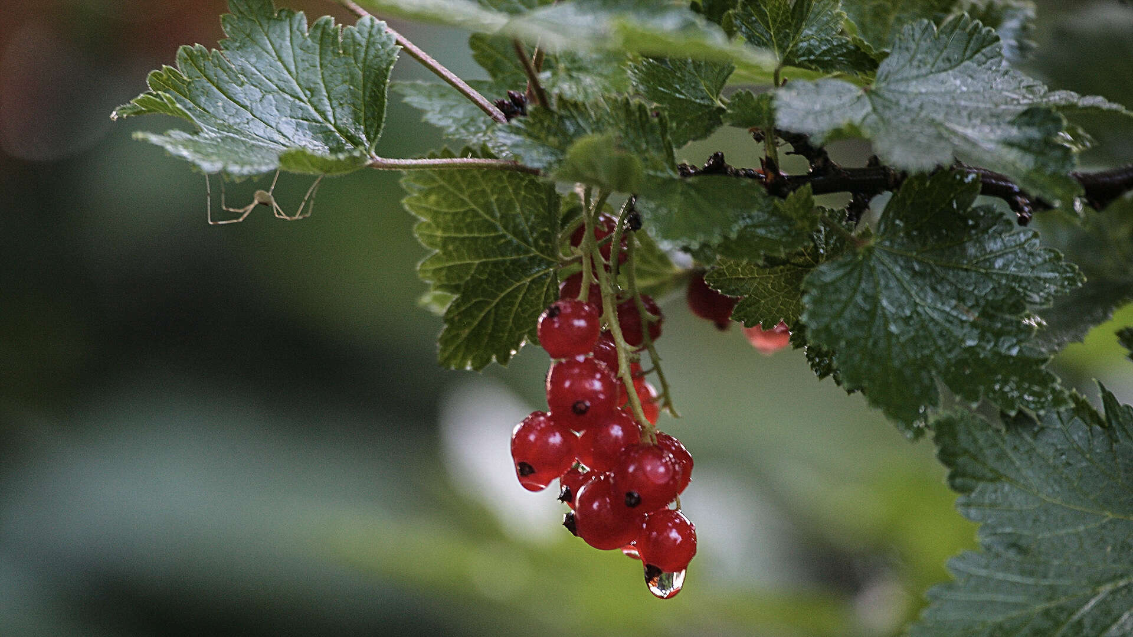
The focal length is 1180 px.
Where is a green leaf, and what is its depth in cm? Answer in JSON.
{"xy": [938, 304], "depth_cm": 15.7}
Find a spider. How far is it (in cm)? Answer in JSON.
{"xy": [261, 201], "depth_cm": 18.8}
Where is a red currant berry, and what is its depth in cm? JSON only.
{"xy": [604, 516], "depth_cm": 16.9}
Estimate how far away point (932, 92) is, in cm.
15.6
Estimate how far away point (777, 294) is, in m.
0.175
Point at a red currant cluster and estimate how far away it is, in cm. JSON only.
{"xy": [606, 435], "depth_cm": 17.2}
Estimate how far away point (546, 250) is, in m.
0.181
